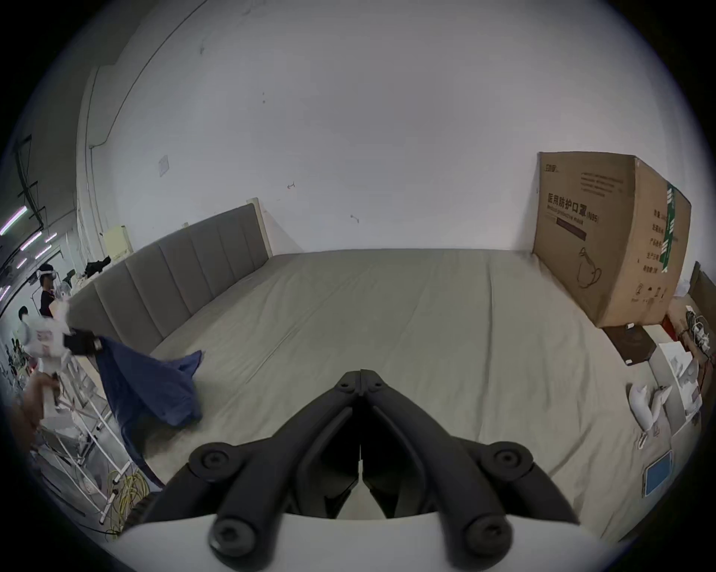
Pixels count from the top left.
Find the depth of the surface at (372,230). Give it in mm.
1041 millimetres.
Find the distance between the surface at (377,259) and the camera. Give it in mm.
945 millimetres.
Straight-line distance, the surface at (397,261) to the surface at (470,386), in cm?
62.7 centimetres.
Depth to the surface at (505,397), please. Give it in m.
0.293 metres.
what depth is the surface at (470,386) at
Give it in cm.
33.7 centimetres.
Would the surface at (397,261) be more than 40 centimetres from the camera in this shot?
Yes.
